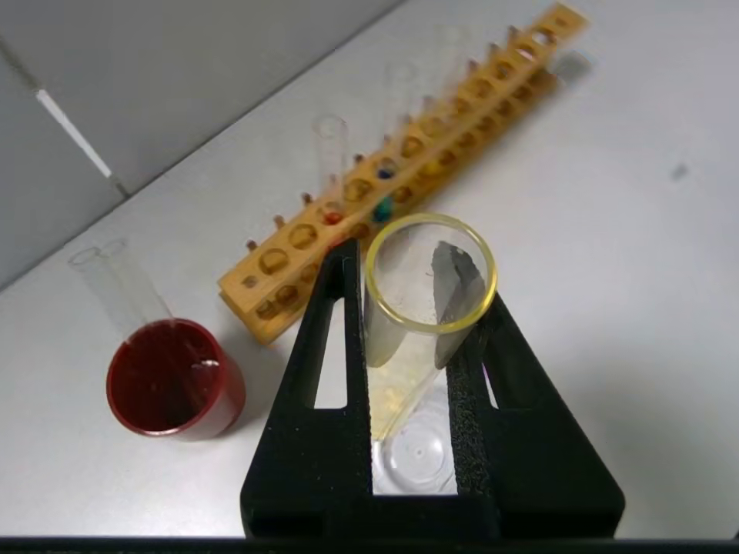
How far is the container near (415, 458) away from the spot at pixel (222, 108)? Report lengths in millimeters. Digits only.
386

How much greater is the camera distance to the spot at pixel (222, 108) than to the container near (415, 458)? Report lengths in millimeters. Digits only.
112

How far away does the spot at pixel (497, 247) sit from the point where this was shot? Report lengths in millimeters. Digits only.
465

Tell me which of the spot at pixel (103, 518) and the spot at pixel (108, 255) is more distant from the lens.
spot at pixel (108, 255)

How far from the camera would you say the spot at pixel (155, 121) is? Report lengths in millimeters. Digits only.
461

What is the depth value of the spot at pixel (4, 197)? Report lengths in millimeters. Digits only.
403

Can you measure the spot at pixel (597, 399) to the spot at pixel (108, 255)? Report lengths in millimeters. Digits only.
460

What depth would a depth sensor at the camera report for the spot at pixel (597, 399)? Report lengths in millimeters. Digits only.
410

